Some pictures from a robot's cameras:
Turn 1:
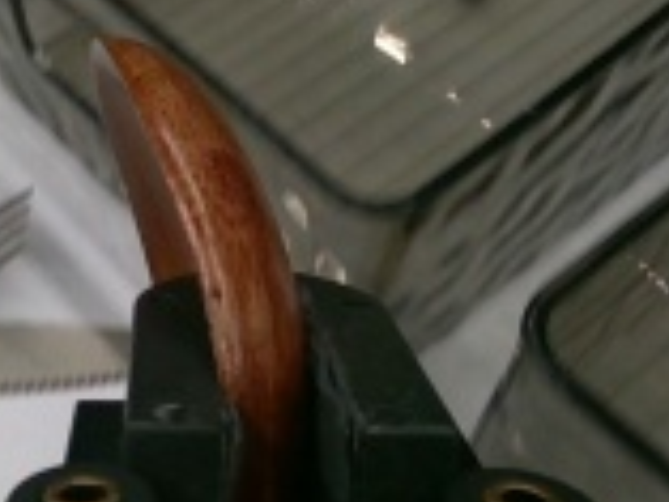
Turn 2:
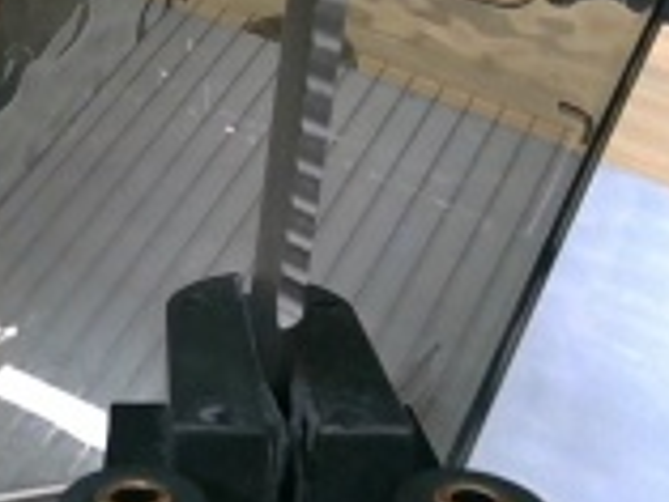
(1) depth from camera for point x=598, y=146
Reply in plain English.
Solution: Depth: 20.7 centimetres.
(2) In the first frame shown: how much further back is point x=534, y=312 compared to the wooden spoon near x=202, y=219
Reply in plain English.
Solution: It's 5.6 centimetres farther away.
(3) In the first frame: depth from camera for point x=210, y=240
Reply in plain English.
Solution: Roughly 8.6 centimetres.
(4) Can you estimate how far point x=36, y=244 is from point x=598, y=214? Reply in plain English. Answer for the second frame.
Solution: They're about 16.7 centimetres apart.
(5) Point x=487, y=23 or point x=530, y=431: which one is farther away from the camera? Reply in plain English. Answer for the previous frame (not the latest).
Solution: I think point x=487, y=23.
